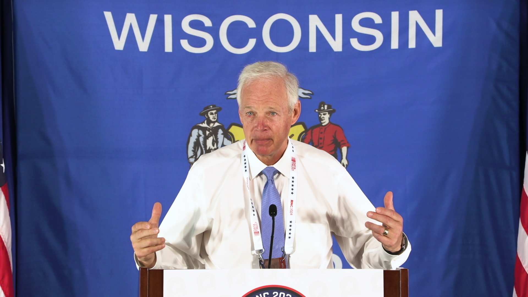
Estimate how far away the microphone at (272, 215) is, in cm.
858.7
